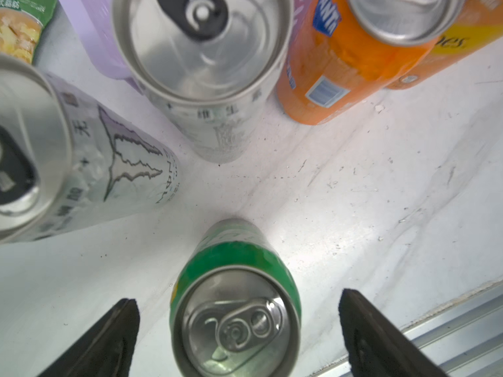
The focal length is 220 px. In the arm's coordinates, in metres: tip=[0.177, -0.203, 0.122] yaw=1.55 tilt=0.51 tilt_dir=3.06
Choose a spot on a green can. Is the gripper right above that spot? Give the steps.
Green can: at (235, 301)
Spot straight below the gripper: (226, 304)
Error right in the picture ≈ 0.004 m
Error up in the picture ≈ 0.001 m
Picture right, in the arm's axes = (cos(yaw), sin(yaw)) = (cos(1.55), sin(1.55)) = (0.021, 1.000)
Picture up, in the arm's axes = (-sin(yaw), cos(yaw)) = (-1.000, 0.021)
Move = error right × picture right + error up × picture up = 0.004 × (0.021, 1.000) + 0.001 × (-1.000, 0.021) = (-0.001, 0.004) m
Target = tip + move = (0.177, -0.203) + (-0.001, 0.004) = (0.176, -0.199) m
Length of the move = √((-0.001)² + 0.004²) = 0.004 m
Lined up (within 0.02 m)? 0.004 < 0.02, so yes
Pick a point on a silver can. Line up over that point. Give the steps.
Silver can: at (202, 35)
Spot straight below the gripper: (226, 304)
Error right in the picture ≈ -0.008 m
Error up in the picture ≈ 0.090 m
Picture right, in the arm's axes = (cos(yaw), sin(yaw)) = (cos(1.55), sin(1.55)) = (0.021, 1.000)
Picture up, in the arm's axes = (-sin(yaw), cos(yaw)) = (-1.000, 0.021)
Move = error right × picture right + error up × picture up = -0.008 × (0.021, 1.000) + 0.090 × (-1.000, 0.021) = (-0.090, -0.006) m
Target = tip + move = (0.177, -0.203) + (-0.090, -0.006) = (0.087, -0.209) m
Length of the move = √((-0.090)² + (-0.006)²) = 0.090 m
Lined up before moving (within 0.02 m)? 0.090 ≥ 0.02, so no
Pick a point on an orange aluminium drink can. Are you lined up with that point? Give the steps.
Orange aluminium drink can: at (372, 28)
Spot straight below the gripper: (226, 304)
Error right in the picture ≈ 0.062 m
Error up in the picture ≈ 0.111 m
Picture right, in the arm's axes = (cos(yaw), sin(yaw)) = (cos(1.55), sin(1.55)) = (0.021, 1.000)
Picture up, in the arm's axes = (-sin(yaw), cos(yaw)) = (-1.000, 0.021)
Move = error right × picture right + error up × picture up = 0.062 × (0.021, 1.000) + 0.111 × (-1.000, 0.021) = (-0.110, 0.064) m
Target = tip + move = (0.177, -0.203) + (-0.110, 0.064) = (0.067, -0.139) m
Length of the move = √((-0.110)² + 0.064²) = 0.127 m
Lined up (within 0.02 m)? 0.127 ≥ 0.02, so no
